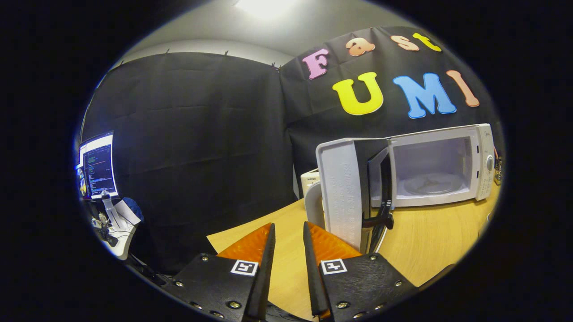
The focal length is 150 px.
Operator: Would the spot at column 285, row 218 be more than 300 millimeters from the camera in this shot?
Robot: yes
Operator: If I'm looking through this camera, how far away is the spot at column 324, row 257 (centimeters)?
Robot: 8.1 centimeters
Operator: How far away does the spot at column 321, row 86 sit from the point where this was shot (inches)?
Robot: 35.7 inches
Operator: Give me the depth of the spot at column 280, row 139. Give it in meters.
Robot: 1.068 meters
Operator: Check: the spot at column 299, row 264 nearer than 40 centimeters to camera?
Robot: yes
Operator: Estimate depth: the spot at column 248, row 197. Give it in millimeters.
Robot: 899 millimeters
